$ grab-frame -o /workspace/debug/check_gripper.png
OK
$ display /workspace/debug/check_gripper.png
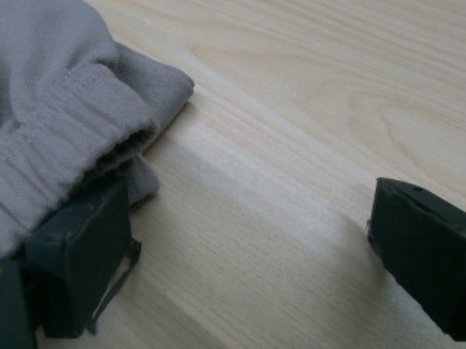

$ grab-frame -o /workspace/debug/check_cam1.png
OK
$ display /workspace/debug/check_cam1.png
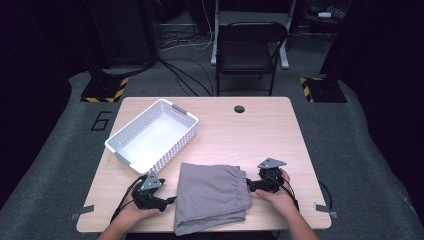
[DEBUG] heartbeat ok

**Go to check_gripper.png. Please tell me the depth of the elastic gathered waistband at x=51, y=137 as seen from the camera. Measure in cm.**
It's roughly 8.0 cm from the lens.

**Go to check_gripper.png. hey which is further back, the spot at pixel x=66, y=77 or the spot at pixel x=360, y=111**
The farther one is the spot at pixel x=360, y=111.

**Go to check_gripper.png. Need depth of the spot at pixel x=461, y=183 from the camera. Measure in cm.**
It's about 11.5 cm away.

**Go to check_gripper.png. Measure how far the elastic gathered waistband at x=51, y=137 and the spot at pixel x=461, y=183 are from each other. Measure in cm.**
roughly 13.4 cm

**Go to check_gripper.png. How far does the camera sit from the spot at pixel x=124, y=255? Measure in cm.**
Looks like 9.2 cm.

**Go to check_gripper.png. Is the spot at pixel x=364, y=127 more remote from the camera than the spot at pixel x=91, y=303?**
yep

